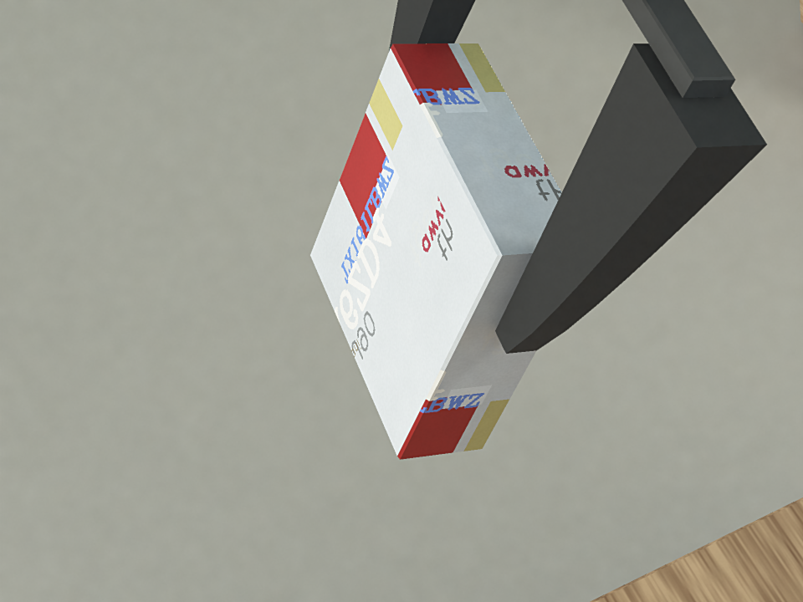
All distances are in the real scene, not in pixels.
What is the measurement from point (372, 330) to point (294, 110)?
1271 mm

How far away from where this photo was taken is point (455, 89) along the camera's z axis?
0.46 meters

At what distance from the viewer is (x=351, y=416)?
1488 mm

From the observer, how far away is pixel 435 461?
4.729ft

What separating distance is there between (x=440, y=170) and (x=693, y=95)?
0.10 m

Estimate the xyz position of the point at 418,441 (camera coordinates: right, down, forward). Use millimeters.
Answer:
(5, 39, 477)

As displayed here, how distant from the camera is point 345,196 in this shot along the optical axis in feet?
1.63

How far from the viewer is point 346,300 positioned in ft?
1.65

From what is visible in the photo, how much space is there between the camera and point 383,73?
0.47m

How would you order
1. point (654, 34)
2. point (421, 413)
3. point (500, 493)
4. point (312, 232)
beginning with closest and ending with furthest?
1. point (654, 34)
2. point (421, 413)
3. point (500, 493)
4. point (312, 232)

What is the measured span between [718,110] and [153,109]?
146.3 cm

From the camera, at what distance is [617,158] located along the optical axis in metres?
0.39

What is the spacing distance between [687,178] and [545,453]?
1.07m

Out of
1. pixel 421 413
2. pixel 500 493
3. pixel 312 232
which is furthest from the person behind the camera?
pixel 312 232

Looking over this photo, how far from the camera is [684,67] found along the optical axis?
0.36m

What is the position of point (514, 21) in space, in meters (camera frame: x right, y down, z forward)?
(0.115, -0.283, 1.751)

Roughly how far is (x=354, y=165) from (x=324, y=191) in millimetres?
1174

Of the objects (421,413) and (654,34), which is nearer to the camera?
(654,34)

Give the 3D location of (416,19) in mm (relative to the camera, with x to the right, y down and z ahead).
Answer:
(4, -76, 468)

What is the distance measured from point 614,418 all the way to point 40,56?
809mm

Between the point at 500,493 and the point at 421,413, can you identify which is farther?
the point at 500,493

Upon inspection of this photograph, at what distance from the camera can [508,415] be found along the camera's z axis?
1.45m
